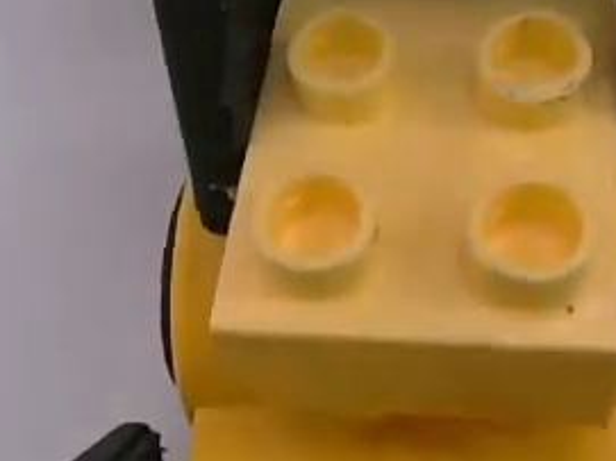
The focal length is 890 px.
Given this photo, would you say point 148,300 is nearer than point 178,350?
No

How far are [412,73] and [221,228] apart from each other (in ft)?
0.082

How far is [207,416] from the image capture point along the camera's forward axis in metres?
0.095

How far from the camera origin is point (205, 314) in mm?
96

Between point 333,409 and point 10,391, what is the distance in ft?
0.195

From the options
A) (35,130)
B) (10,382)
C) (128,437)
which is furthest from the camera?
(35,130)

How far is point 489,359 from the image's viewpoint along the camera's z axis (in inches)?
2.85

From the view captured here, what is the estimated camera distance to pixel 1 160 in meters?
0.147

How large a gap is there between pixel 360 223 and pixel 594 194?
0.066 feet

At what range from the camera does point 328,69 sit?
8.5cm

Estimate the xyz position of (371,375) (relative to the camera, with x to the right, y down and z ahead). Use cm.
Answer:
(0.6, 1.2, 7.7)

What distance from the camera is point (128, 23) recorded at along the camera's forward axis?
0.161 m

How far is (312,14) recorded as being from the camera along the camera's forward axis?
0.288ft

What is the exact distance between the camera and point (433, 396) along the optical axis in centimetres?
7.8

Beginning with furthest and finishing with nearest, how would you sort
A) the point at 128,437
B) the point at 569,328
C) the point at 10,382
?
the point at 10,382
the point at 128,437
the point at 569,328

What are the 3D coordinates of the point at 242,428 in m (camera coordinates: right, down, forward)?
(-0.006, 0.020, 0.094)

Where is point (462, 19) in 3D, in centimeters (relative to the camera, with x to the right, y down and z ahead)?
(1.5, -2.1, 8.5)

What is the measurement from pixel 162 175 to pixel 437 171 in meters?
0.072

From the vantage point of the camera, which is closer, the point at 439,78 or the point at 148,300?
the point at 439,78

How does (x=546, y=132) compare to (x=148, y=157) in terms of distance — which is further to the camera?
(x=148, y=157)

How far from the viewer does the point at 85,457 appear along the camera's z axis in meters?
0.086

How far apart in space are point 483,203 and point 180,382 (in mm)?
42
